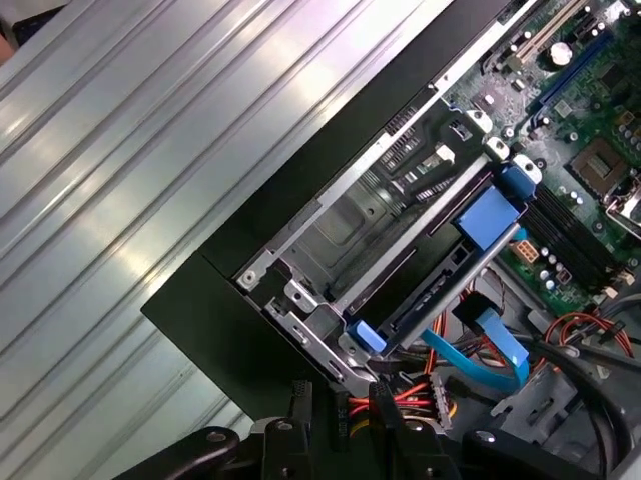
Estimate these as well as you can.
distance camera to the motherboard: 341 mm
width (the processor chip at (599, 167)): 42 mm
the processor chip at (599, 167) depth estimate: 347 mm
